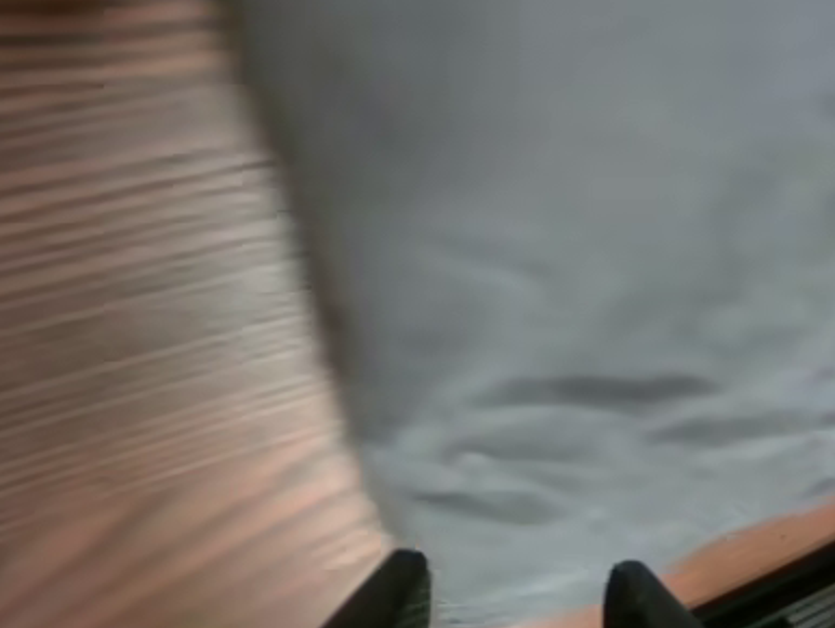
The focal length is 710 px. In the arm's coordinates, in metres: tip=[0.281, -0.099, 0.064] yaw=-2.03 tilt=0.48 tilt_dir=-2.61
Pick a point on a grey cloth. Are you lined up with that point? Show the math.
Grey cloth: at (693, 230)
Where the gripper would land: (375, 277)
Offset right in the picture ≈ 0.082 m
Offset up in the picture ≈ -0.008 m, after correcting for the viewing angle (in raw pixels, the point is above the landing spot)
Picture right, in the arm's axes = (cos(yaw), sin(yaw)) = (cos(-2.03), sin(-2.03)) = (-0.443, -0.896)
Picture up, in the arm's axes = (-sin(yaw), cos(yaw)) = (0.896, -0.443)
Move = offset right · picture right + offset up · picture up = 0.082 · (-0.443, -0.896) + (-0.008) · (0.896, -0.443) = (-0.043, -0.070) m
New position = tip + move = (0.281, -0.099) + (-0.043, -0.070) = (0.238, -0.169) m
Length of the move = √((-0.043)² + (-0.070)²) = 0.082 m
Lined up (within 0.02 m)? 0.082 ≥ 0.02, so no
